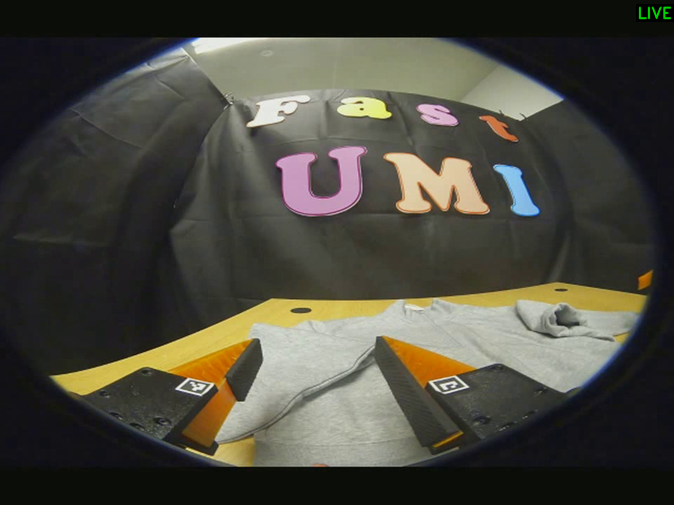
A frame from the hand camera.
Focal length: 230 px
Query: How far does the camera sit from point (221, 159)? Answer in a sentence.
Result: The camera sees point (221, 159) at a depth of 0.682 metres.
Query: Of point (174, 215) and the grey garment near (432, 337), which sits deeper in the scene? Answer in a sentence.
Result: Of the pair point (174, 215) and the grey garment near (432, 337), the one farther out is point (174, 215).
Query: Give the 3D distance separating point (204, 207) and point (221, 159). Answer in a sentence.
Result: Point (221, 159) lies at a distance from point (204, 207) of about 0.227 metres.
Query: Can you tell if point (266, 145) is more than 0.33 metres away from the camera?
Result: Yes
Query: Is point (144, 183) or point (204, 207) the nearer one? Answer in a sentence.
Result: Between point (204, 207) and point (144, 183), the nearer to the camera turns out to be point (144, 183).
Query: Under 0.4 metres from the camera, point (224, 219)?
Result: No
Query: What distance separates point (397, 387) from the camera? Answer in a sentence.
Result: The distance between the lens and point (397, 387) is 0.093 metres.
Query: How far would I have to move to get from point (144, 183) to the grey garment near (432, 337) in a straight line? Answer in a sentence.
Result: In the real scene, point (144, 183) and the grey garment near (432, 337) are separated by 0.800 metres, point to point.
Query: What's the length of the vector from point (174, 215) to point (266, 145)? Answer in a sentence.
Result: Taking depth into account, point (174, 215) and point (266, 145) are 0.425 metres apart.
